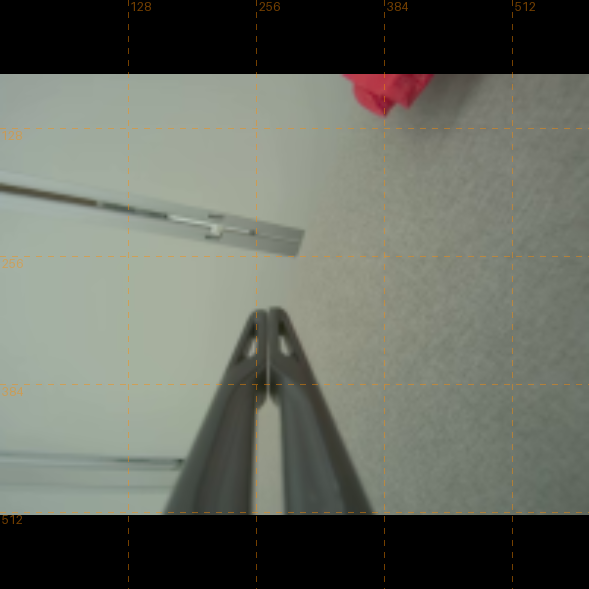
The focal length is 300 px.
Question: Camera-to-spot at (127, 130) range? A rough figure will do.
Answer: Approx. 57cm

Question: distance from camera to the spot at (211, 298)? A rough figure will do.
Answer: Approx. 81cm

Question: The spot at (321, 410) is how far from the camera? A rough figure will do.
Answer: Approx. 7cm

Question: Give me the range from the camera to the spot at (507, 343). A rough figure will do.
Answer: Approx. 15cm

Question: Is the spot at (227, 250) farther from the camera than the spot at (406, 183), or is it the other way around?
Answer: The spot at (227, 250)

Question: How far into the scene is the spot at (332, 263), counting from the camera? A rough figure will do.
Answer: Approx. 31cm

